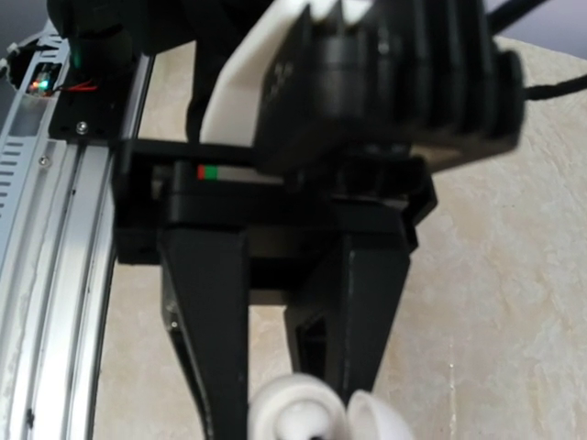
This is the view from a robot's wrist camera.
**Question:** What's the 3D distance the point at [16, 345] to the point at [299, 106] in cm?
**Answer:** 35.3

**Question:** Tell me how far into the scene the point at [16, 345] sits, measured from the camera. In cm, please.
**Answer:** 32.3

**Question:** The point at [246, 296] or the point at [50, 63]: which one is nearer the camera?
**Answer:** point at [246, 296]

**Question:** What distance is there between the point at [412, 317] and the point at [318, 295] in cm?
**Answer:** 28.3

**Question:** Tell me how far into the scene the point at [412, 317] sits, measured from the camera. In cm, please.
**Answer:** 39.9

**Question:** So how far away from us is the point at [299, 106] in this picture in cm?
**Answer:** 6.4

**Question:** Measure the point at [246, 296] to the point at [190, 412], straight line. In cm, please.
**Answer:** 25.7

